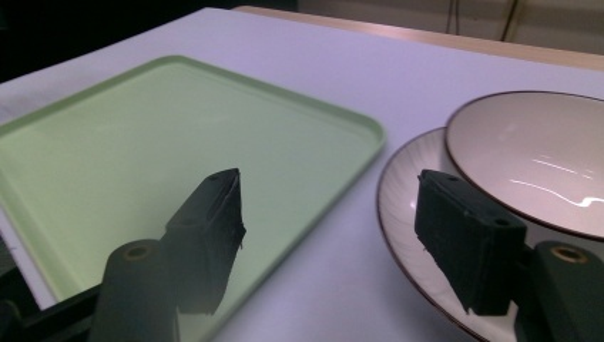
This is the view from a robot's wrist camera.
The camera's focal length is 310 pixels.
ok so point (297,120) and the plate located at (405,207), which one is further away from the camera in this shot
Point (297,120)

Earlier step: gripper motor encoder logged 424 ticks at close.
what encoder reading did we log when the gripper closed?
424 ticks

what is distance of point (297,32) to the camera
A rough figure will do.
52 cm

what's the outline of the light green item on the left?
It looks rectangular with rounded corners.

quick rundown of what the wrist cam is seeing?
A pale tabletop with a light green tray on the left and dark-rimmed dishes on the right, a bowl sitting on a plate. Two black gripper fingers reach in from the bottom, and nothing is on the tray.

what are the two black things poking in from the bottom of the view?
gripper fingers

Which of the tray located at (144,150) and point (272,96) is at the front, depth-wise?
The tray located at (144,150)

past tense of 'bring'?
brought

